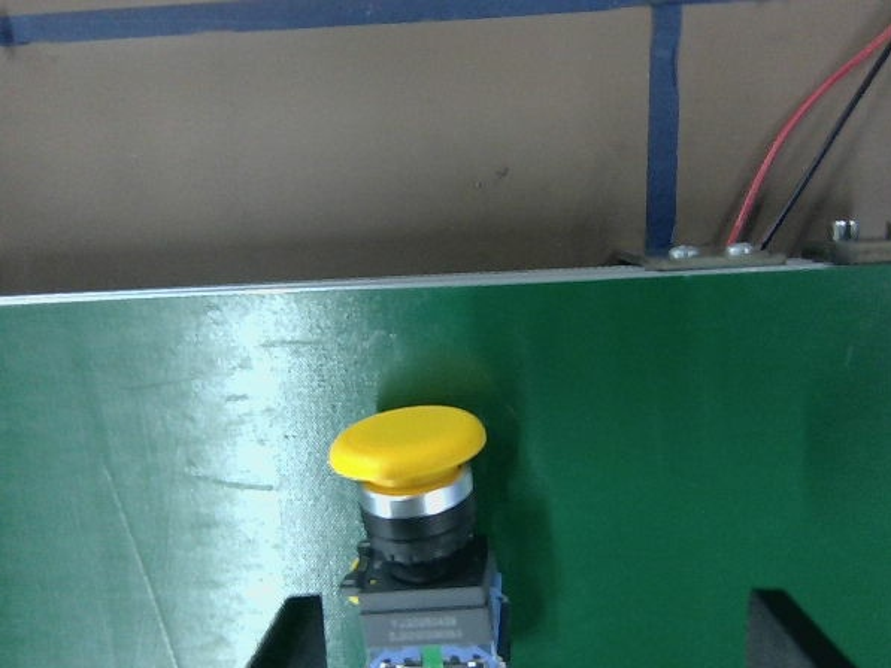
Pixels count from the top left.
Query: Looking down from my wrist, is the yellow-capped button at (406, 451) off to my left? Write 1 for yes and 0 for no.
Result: 1
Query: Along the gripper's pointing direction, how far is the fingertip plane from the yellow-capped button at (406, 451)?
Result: approx. 0.5 in
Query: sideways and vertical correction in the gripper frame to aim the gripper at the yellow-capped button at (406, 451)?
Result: left: 1.2 in; up: 1.3 in
